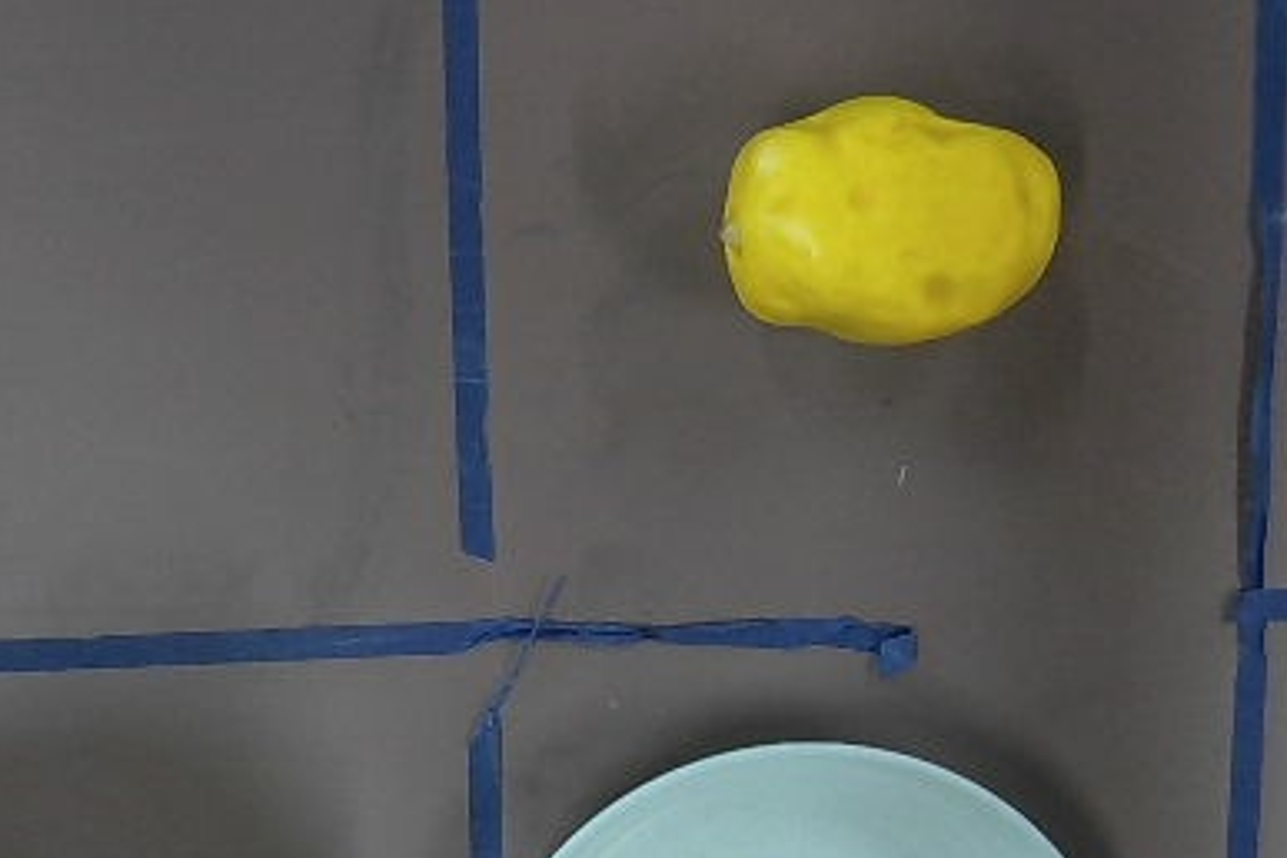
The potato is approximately 6.4 centimetres in width.
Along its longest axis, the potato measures 9.0 centimetres.
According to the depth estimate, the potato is 39.7 centimetres from the camera.
